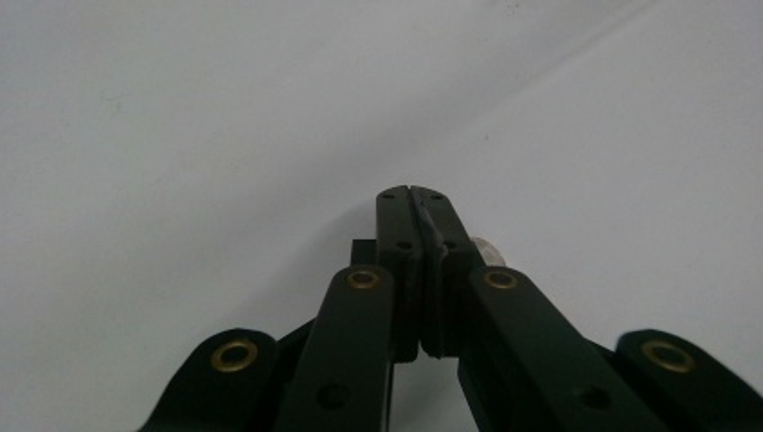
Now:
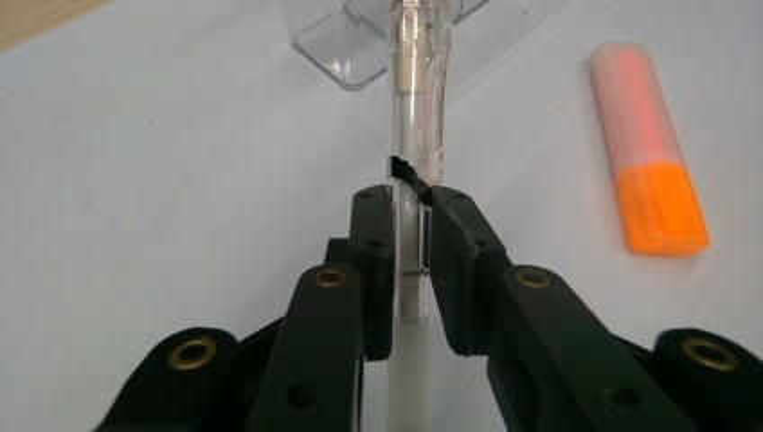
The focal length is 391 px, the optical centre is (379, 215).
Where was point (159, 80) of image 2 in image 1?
out of view
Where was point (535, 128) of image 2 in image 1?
[739, 79]
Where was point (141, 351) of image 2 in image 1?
[188, 330]
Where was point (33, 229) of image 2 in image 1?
[49, 144]
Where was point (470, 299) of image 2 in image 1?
on the gripper
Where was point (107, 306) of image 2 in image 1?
[143, 261]
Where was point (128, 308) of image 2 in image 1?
[172, 267]
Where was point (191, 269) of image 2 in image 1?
[259, 222]
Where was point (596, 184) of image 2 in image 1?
out of view
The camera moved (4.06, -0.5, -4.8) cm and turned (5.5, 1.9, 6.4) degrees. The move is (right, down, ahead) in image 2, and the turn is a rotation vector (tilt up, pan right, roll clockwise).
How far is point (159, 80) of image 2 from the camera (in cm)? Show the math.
Match in image 1: out of view, so can't triangulate
Depth ≈ 21.8 cm
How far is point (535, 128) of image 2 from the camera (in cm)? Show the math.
Match in image 1: (739, 79)
Lens distortion: small
With the camera's turn undone = (739, 79) rotated by (-5.5, -1.9, -6.4) degrees = (691, 87)
Shift in x = 691 - 535 = 156 px
Pixels from centre = 691 - 379 = 312 px
Depth = (focal length × move right - pixels from centre × move ahead) / shift = (391 × 4.06 - 312 × (-4.8)) / 156 = (1587.46 - (-1497.6)) / 156 = 3085.06 / 156 = 19.8 cm
